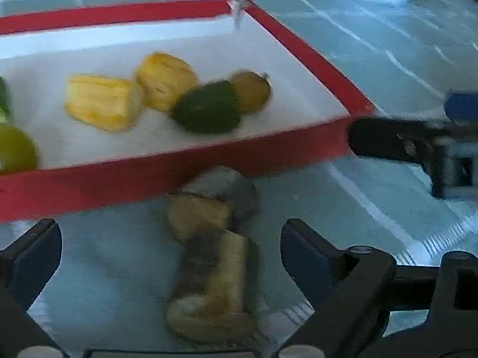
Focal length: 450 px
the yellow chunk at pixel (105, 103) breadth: 0.031 m.
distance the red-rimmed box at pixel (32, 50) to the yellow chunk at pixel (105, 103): 0.119 m.
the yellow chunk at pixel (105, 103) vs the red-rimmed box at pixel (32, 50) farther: The red-rimmed box.
